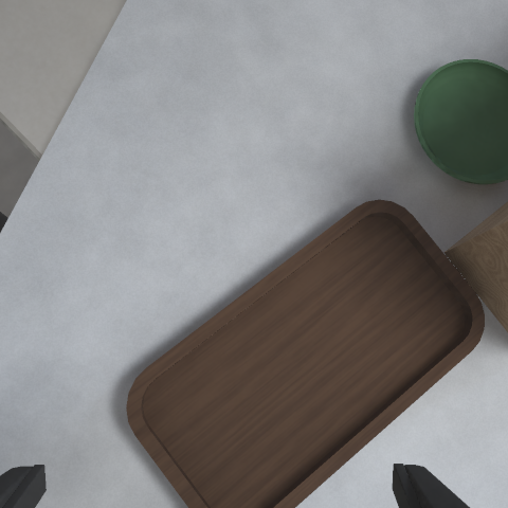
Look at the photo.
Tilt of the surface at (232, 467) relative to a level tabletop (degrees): 0
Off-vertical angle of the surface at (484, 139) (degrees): 90
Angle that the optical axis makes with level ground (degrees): 78
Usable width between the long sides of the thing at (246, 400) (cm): 7
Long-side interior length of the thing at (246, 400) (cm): 14
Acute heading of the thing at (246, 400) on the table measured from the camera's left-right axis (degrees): 38
